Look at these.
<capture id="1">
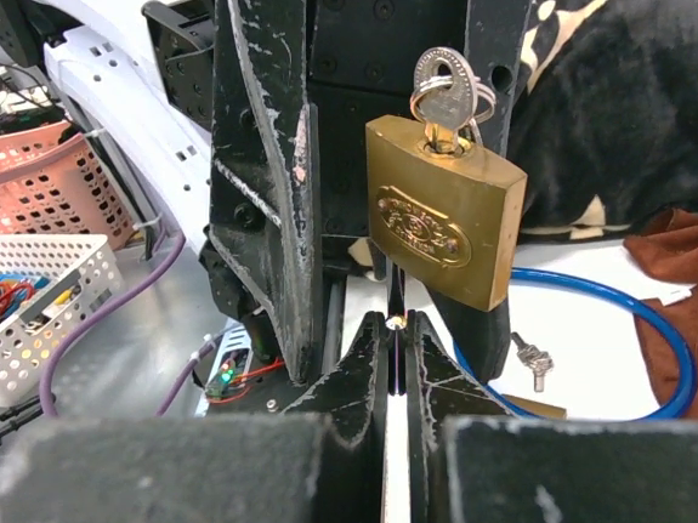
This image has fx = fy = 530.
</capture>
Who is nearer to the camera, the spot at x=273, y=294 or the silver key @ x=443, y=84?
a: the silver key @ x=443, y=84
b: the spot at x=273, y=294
a: the silver key @ x=443, y=84

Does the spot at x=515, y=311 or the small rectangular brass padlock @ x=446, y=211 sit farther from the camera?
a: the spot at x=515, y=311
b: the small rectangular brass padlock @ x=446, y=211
a: the spot at x=515, y=311

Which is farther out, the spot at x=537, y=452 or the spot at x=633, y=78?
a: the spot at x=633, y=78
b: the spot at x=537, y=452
a: the spot at x=633, y=78

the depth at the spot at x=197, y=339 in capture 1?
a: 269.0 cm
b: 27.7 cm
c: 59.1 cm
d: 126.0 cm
c: 59.1 cm

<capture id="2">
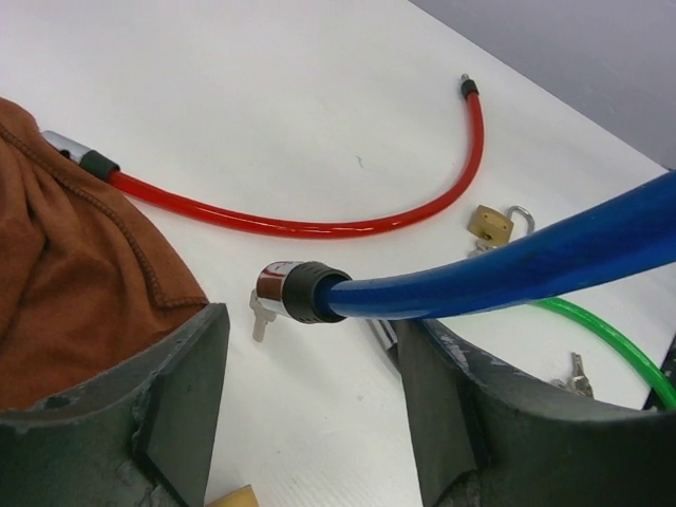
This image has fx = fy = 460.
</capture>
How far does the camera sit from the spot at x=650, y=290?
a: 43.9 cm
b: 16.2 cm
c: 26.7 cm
a: 43.9 cm

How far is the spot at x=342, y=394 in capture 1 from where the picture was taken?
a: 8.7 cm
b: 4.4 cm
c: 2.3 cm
a: 8.7 cm

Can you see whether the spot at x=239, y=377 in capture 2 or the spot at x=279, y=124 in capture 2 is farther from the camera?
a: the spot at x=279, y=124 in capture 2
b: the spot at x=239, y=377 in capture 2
a: the spot at x=279, y=124 in capture 2

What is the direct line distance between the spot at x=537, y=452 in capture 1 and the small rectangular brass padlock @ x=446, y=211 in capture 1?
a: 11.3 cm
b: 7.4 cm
b: 7.4 cm

